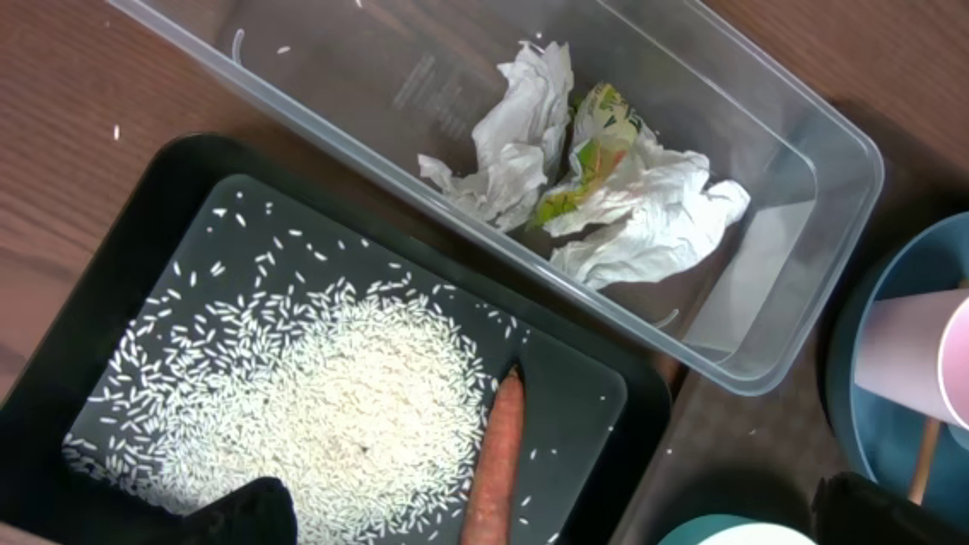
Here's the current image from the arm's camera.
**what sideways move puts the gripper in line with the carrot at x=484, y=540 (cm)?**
The lateral move that lines the hand up with the carrot at x=484, y=540 is 3.3 centimetres left.

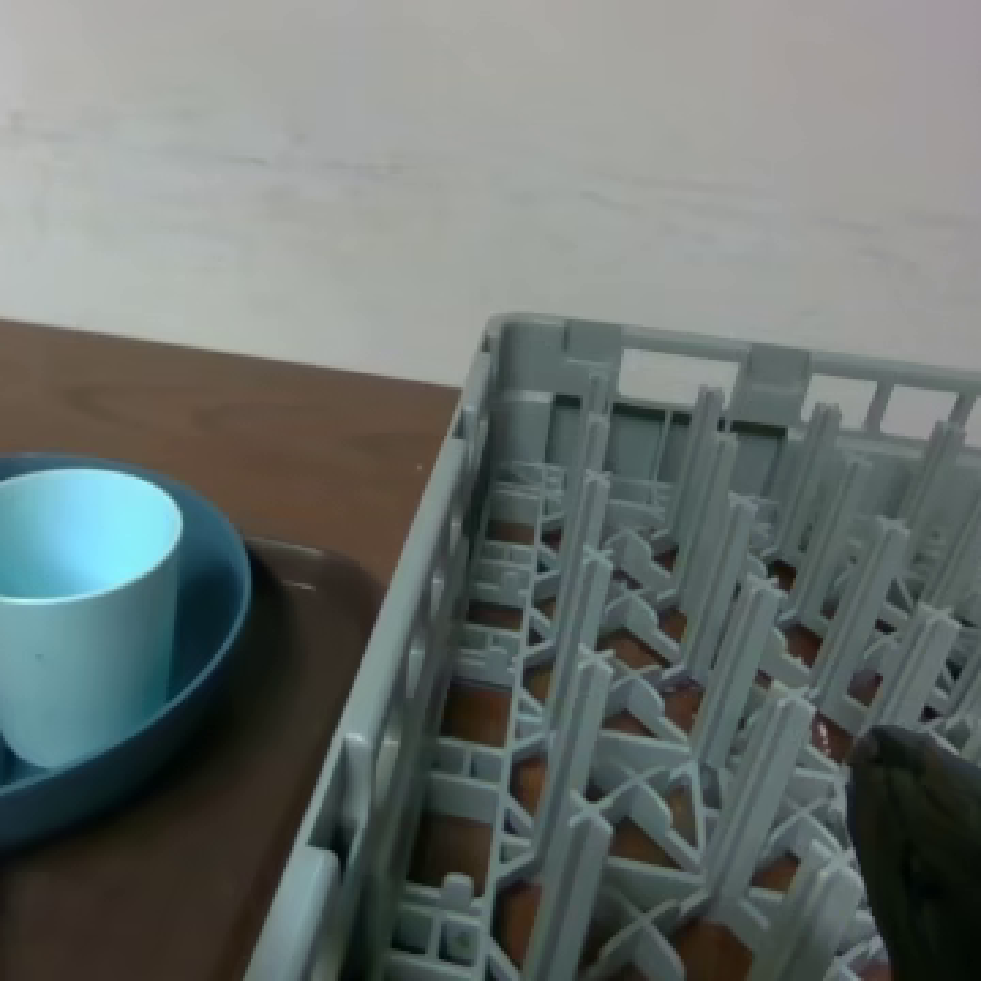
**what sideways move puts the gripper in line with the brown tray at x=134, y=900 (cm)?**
The lateral move that lines the hand up with the brown tray at x=134, y=900 is 8.0 centimetres left.

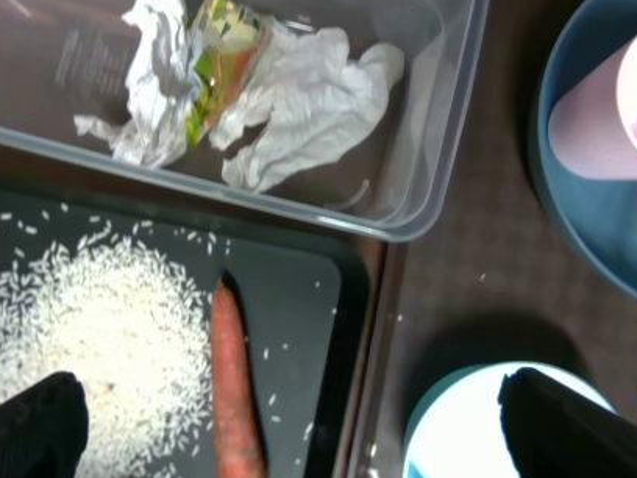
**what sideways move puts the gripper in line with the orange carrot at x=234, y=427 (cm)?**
The lateral move that lines the hand up with the orange carrot at x=234, y=427 is 2.9 centimetres left.

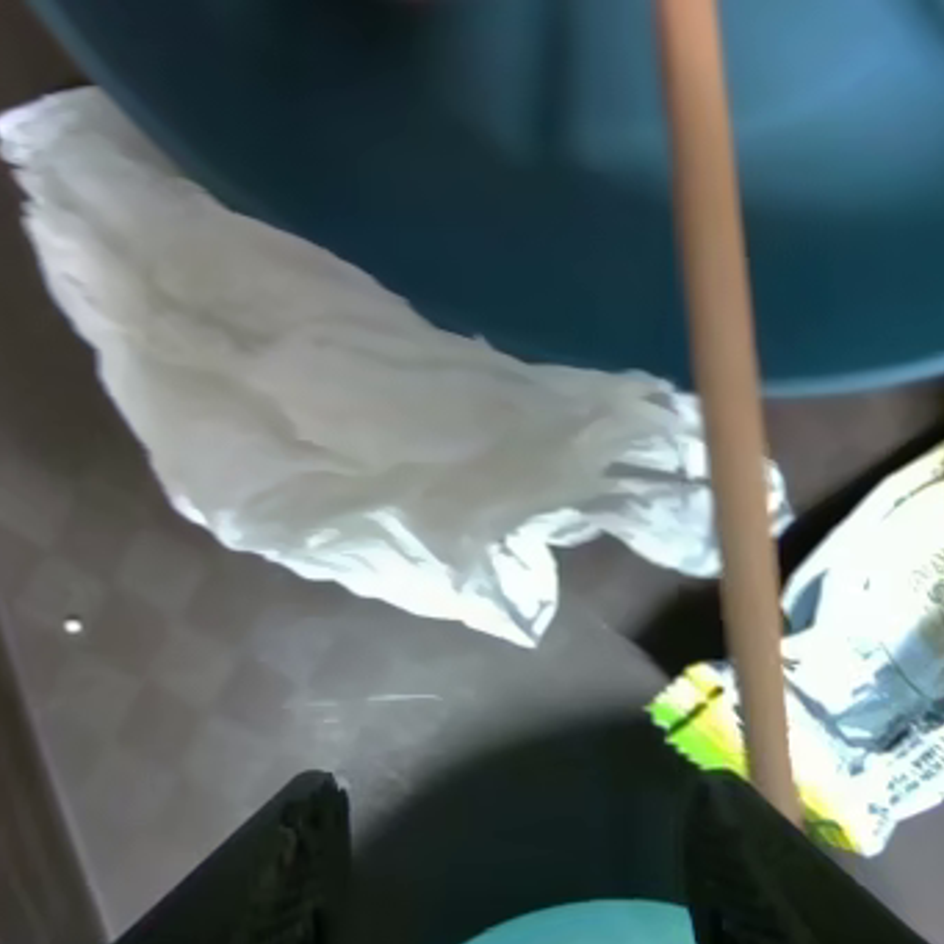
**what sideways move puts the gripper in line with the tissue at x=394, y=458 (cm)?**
The lateral move that lines the hand up with the tissue at x=394, y=458 is 1.5 centimetres left.

